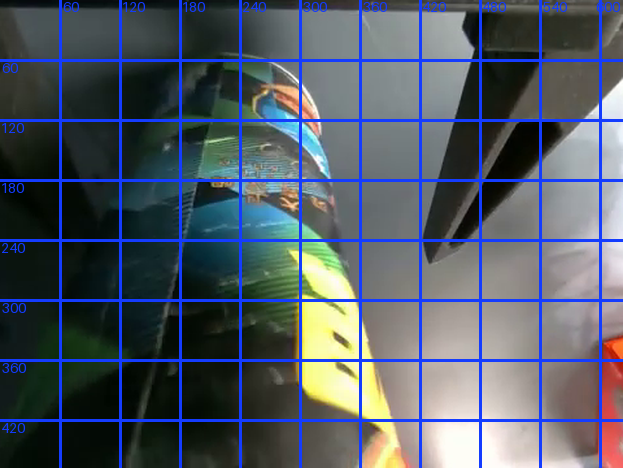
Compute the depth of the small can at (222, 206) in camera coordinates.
2.9 inches.
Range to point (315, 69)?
Depth: 6.4 inches.
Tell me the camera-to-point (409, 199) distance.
Roughly 8.0 inches.
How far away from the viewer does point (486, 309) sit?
Estimated at 10.2 inches.
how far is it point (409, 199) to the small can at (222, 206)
5.6 inches
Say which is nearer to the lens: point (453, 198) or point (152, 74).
That would be point (453, 198).
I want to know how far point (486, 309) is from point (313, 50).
Estimated: 7.2 inches.
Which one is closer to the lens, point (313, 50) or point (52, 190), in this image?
I'd say point (52, 190).
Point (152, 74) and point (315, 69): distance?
Just about 2.4 inches.
